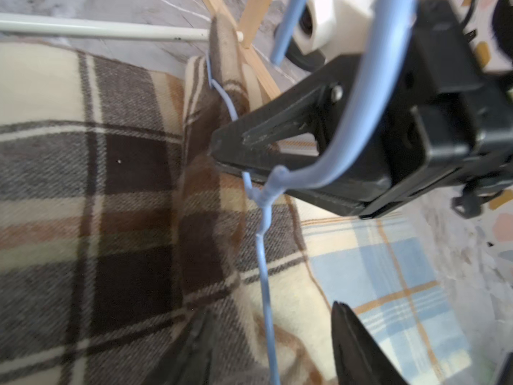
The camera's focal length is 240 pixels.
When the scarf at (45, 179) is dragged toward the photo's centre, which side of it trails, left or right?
Left.

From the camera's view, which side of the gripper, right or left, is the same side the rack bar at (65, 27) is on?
Left.

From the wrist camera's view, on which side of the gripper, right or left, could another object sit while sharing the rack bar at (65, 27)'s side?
Left.

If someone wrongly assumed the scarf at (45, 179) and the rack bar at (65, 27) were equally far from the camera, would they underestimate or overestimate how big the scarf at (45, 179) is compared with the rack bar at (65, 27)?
Overestimate.

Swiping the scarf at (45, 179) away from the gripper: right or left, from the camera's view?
Left.

